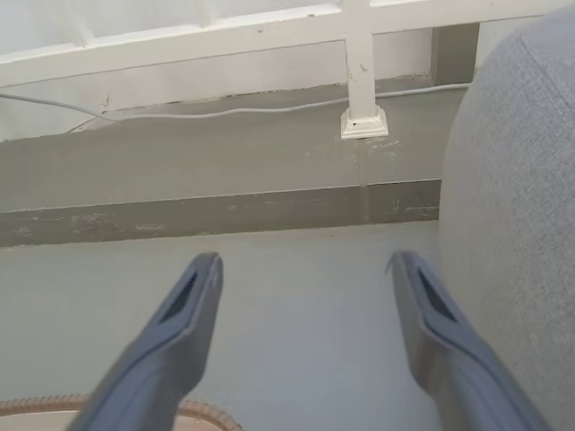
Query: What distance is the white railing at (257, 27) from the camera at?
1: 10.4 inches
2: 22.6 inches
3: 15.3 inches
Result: 2
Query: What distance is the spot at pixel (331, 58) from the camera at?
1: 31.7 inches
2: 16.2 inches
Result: 1
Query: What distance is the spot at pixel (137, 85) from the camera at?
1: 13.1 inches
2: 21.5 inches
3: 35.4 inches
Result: 3
